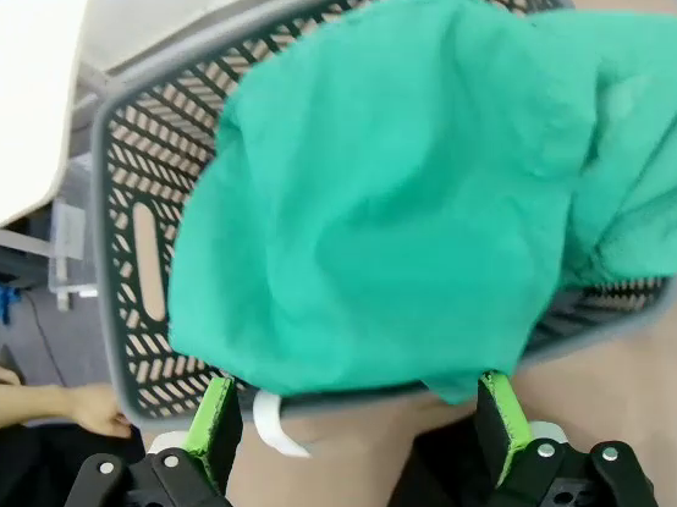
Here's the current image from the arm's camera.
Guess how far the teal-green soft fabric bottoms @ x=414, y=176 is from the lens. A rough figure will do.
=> 6 inches, roughly.
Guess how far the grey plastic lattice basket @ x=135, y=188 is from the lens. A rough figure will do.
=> It's about 12 inches away.
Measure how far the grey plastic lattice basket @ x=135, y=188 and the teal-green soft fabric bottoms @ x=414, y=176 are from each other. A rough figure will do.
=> Close to 9 inches.
